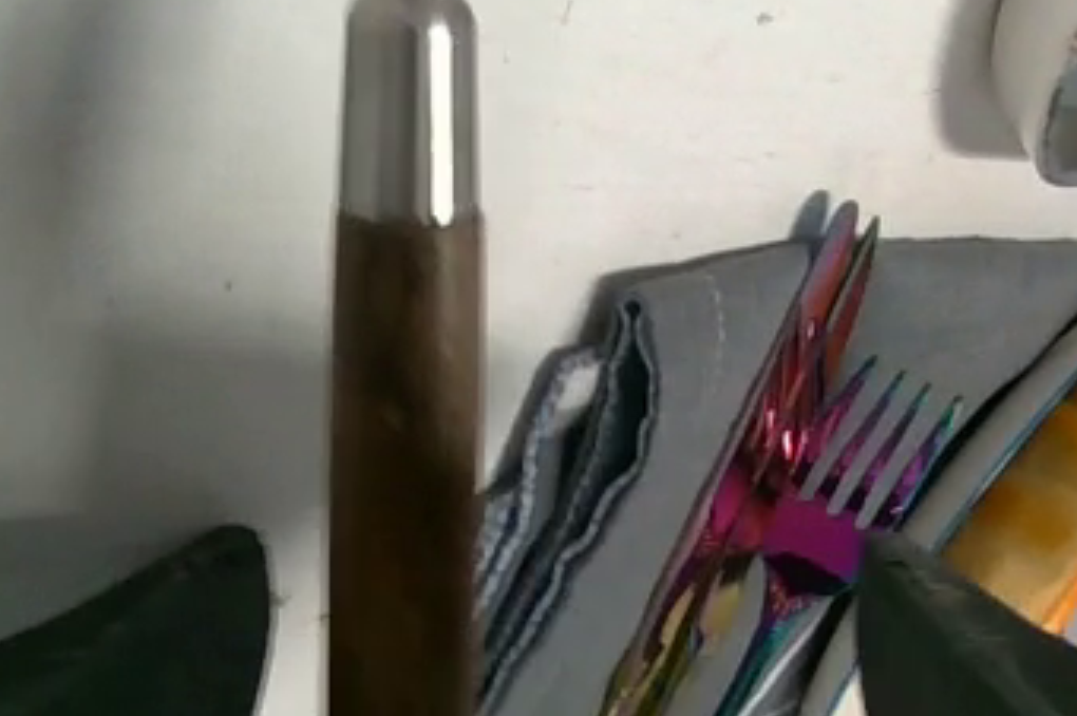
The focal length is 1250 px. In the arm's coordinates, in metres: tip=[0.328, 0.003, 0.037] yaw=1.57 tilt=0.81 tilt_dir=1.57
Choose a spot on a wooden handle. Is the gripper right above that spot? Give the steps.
Wooden handle: at (410, 280)
Spot straight below the gripper: (412, 438)
Offset right in the image ≈ -0.018 m
Offset up in the image ≈ 0.065 m
Image right, in the arm's axes = (cos(yaw), sin(yaw)) = (cos(1.57), sin(1.57)) = (0.001, 1.000)
Image up, in the arm's axes = (-sin(yaw), cos(yaw)) = (-1.000, 0.001)
Move = offset right × image right + offset up × image up = -0.018 × (0.001, 1.000) + 0.065 × (-1.000, 0.001) = (-0.065, -0.018) m
Target = tip + move = (0.328, 0.003) + (-0.065, -0.018) = (0.263, -0.015) m
Length of the move = √((-0.065)² + (-0.018)²) = 0.067 m
Lined up (within 0.02 m)? 0.067 ≥ 0.02, so no
